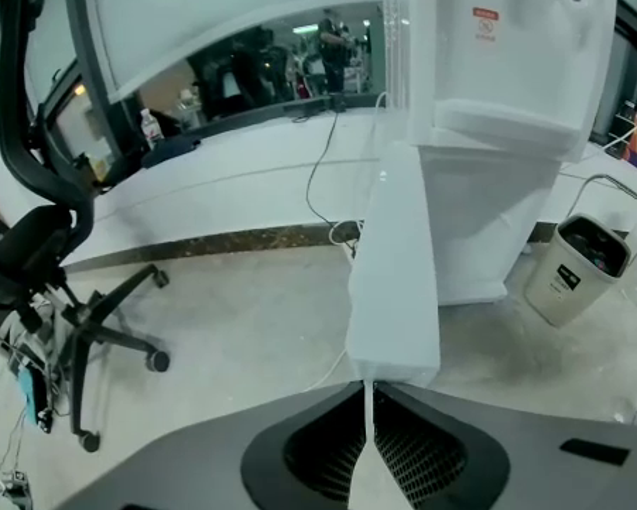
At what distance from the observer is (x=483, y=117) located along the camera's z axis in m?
0.181

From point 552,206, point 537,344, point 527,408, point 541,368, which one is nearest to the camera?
point 527,408

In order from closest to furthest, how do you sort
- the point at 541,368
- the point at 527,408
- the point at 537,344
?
the point at 527,408 → the point at 541,368 → the point at 537,344

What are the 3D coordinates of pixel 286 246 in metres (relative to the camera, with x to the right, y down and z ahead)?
(-0.116, -0.031, 0.775)

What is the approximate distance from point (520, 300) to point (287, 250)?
76.4 centimetres

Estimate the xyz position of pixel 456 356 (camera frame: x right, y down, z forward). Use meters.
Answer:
(0.303, 0.229, 0.377)

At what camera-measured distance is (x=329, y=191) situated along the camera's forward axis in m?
0.623

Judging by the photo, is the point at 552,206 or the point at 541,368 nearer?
the point at 541,368

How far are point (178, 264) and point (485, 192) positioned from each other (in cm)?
106.1

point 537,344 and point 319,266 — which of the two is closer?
point 537,344

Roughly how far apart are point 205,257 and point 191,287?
14.9 cm

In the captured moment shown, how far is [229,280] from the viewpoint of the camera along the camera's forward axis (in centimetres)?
72.4

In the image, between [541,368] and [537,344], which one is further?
[537,344]

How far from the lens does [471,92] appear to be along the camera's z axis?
19.2cm

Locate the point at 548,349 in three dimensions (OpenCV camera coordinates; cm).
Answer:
(55.4, 22.9, 30.0)

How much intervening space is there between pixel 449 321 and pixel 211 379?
2.041 ft

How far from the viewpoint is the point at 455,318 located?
0.441 metres

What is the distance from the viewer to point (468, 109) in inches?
7.30

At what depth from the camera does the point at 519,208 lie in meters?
0.301

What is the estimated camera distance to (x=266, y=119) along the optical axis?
765 millimetres

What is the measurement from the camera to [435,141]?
0.227 meters

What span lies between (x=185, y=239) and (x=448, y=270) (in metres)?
0.938

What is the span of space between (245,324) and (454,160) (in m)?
0.611
